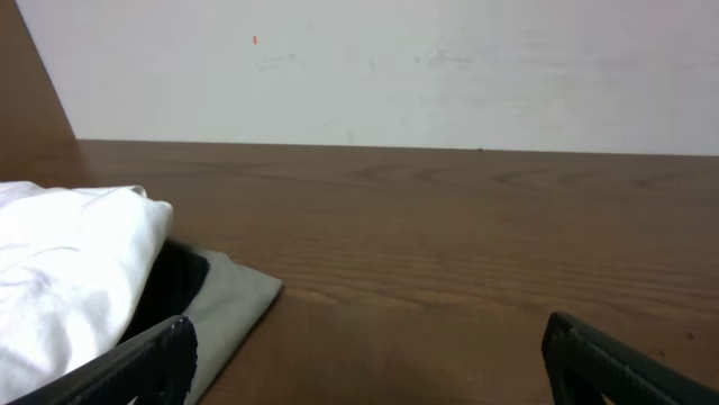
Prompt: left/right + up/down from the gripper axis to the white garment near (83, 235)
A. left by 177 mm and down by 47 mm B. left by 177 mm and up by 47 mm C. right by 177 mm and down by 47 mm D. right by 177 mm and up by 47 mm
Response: A

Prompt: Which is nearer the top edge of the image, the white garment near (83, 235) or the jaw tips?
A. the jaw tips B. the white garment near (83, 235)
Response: B

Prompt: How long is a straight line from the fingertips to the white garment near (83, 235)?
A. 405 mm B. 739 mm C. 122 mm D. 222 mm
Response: D

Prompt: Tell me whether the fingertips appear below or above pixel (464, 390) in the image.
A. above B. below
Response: A

